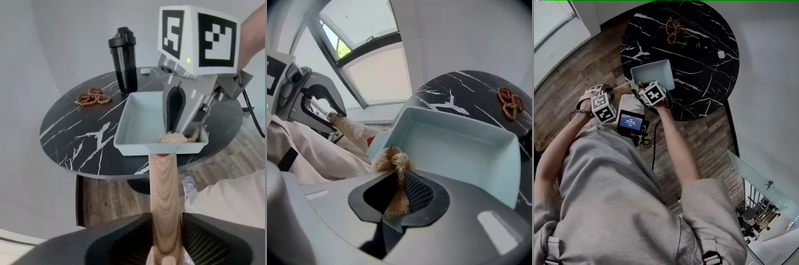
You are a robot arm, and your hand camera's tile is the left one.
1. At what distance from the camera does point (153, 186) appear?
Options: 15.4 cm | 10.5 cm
10.5 cm
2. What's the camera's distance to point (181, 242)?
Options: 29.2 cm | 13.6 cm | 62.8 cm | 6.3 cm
6.3 cm
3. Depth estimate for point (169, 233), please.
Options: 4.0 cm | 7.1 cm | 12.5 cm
7.1 cm
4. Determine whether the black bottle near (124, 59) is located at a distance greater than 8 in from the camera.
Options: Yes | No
Yes
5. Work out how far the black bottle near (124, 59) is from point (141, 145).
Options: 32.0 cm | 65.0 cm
32.0 cm
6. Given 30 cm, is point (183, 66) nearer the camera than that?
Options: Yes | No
Yes
